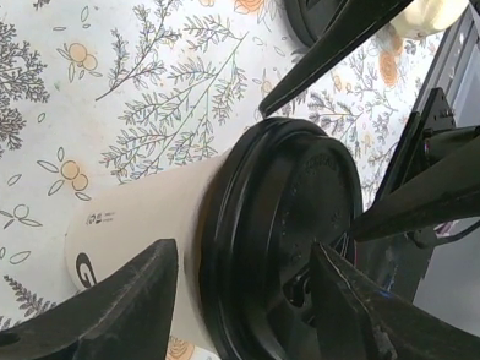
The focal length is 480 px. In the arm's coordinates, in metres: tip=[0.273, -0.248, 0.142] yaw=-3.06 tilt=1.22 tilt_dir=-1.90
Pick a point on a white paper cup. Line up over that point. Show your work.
White paper cup: pixel (152, 208)
Spot straight below the gripper: (243, 253)
Offset right in the picture ≈ -0.007 m
Offset up in the picture ≈ 0.017 m
Picture right, in the arm's axes = (cos(yaw), sin(yaw)) = (cos(-3.06), sin(-3.06)) = (-0.997, -0.082)
Picture up, in the arm's axes = (-sin(yaw), cos(yaw)) = (0.082, -0.997)
Move = offset right × picture right + offset up × picture up = -0.007 × (-0.997, -0.082) + 0.017 × (0.082, -0.997) = (0.008, -0.016) m
Target = tip + move = (0.273, -0.248) + (0.008, -0.016) = (0.281, -0.264) m
Length of the move = √(0.008² + (-0.016)²) = 0.018 m
Lined up before the move (within 0.02 m)? 0.018 < 0.02, so yes
